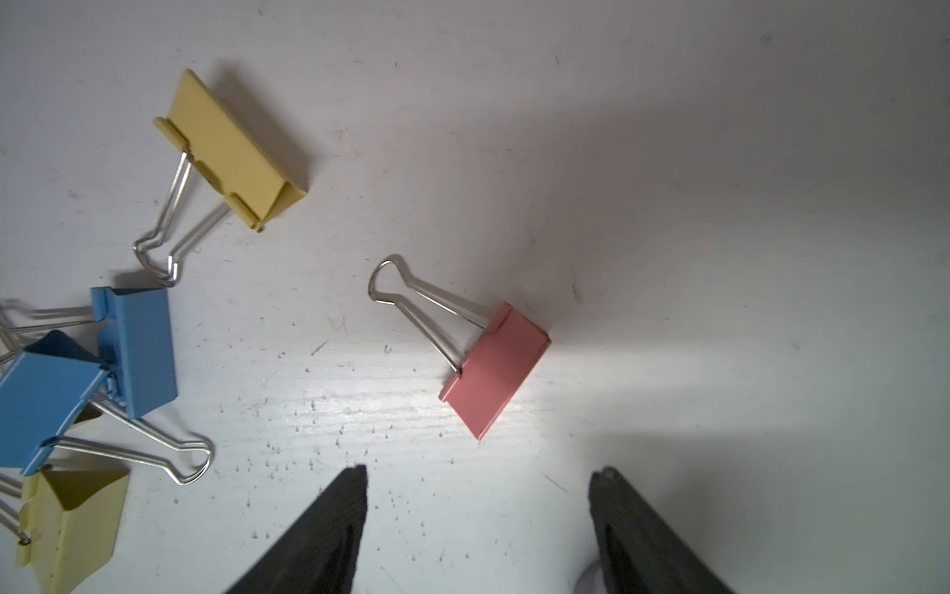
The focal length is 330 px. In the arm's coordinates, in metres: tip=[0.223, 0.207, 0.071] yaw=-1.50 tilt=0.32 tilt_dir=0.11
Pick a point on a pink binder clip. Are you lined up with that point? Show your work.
Pink binder clip: pixel (512, 343)
Where the gripper would land: (480, 401)
Offset right in the image ≈ 0.014 m
Offset up in the image ≈ 0.024 m
Image right, in the arm's axes = (cos(yaw), sin(yaw)) = (cos(-1.50), sin(-1.50)) = (0.071, -0.997)
Image up, in the arm's axes = (-sin(yaw), cos(yaw)) = (0.997, 0.071)
Move = offset right × image right + offset up × image up = 0.014 × (0.071, -0.997) + 0.024 × (0.997, 0.071) = (0.025, -0.012) m
Target = tip + move = (0.223, 0.207) + (0.025, -0.012) = (0.248, 0.195) m
Length of the move = √(0.025² + (-0.012)²) = 0.028 m
Lined up (within 0.02 m)? 0.028 ≥ 0.02, so no
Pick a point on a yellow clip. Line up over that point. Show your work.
Yellow clip: pixel (199, 126)
Where the gripper would land: (480, 401)
Offset right in the image ≈ -0.108 m
Offset up in the image ≈ 0.104 m
Image right, in the arm's axes = (cos(yaw), sin(yaw)) = (cos(-1.50), sin(-1.50)) = (0.071, -0.997)
Image up, in the arm's axes = (-sin(yaw), cos(yaw)) = (0.997, 0.071)
Move = offset right × image right + offset up × image up = -0.108 × (0.071, -0.997) + 0.104 × (0.997, 0.071) = (0.096, 0.115) m
Target = tip + move = (0.223, 0.207) + (0.096, 0.115) = (0.319, 0.322) m
Length of the move = √(0.096² + 0.115²) = 0.150 m
Lined up to begin with (within 0.02 m)? 0.150 ≥ 0.02, so no
